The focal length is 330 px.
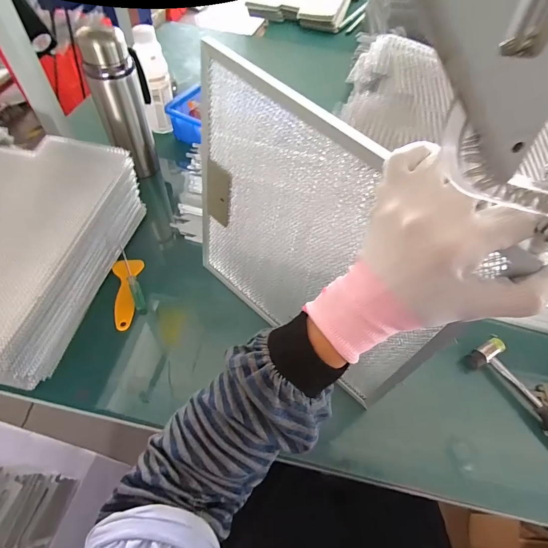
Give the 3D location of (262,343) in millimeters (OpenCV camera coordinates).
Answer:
(-9, 54, 259)

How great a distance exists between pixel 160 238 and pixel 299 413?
709 mm

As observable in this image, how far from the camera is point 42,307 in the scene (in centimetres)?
39.2

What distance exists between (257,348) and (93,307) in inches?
16.43

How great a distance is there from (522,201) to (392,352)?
21.7 centimetres

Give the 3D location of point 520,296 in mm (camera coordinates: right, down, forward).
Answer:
(141, 13, 190)

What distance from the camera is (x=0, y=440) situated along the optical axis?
2.717ft

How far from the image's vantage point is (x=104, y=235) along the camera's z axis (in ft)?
1.661

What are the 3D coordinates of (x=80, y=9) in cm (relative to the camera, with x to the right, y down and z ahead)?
(-105.3, -144.2, 182.0)

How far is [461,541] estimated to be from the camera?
32.51 inches

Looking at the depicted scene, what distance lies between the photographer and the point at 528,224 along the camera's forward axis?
0.180 metres

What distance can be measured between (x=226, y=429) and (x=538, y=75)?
0.259m

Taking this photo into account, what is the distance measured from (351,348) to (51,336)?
392 mm

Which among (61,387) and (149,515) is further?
(61,387)

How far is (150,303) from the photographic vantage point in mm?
1133

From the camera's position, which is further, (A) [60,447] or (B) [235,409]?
(A) [60,447]

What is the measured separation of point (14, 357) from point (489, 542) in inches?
39.24

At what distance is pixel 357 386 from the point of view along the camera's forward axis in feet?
1.462

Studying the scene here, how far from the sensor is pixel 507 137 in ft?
0.420

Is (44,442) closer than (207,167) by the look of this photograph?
No

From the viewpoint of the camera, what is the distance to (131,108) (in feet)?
1.940

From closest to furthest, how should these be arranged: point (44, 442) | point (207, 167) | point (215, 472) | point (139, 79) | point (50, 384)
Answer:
point (215, 472) → point (207, 167) → point (50, 384) → point (139, 79) → point (44, 442)

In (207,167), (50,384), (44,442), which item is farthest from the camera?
(44,442)
